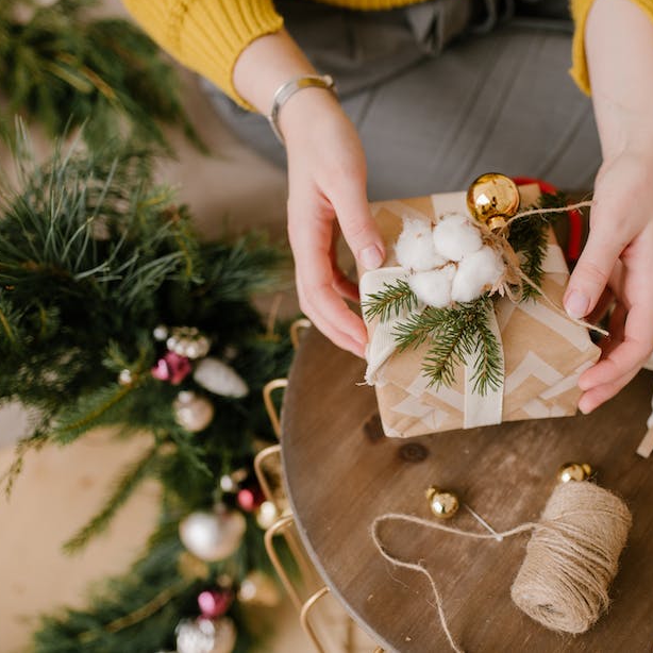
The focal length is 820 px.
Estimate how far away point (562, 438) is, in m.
0.570
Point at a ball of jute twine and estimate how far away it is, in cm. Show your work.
Location: (572, 557)
Opposite edges: (548, 628), (599, 486)
Apparent span = sqrt((599 - 548)**2 + (628 - 486)**2) = 151 px
Real span ~ 9.1 cm
Distance from the camera = focal length * real span / apparent span = 820 * 9.1 / 151 = 49.4 cm
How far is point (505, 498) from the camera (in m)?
0.547
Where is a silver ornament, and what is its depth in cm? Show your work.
Location: (213, 534)
Opposite edges: (180, 537), (245, 530)
Apparent span = sqrt((245 - 180)**2 + (537 - 530)**2) = 65 px
Real span ~ 6.1 cm
Distance from the camera = focal length * real span / apparent span = 820 * 6.1 / 65 = 77.0 cm
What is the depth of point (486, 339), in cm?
47.9
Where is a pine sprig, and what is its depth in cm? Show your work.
Location: (455, 344)
Opposite edges: (406, 320), (502, 365)
Apparent span = sqrt((502 - 406)**2 + (365 - 320)**2) = 106 px
Real span ~ 6.2 cm
Distance from the camera = focal length * real span / apparent span = 820 * 6.2 / 106 = 48.0 cm
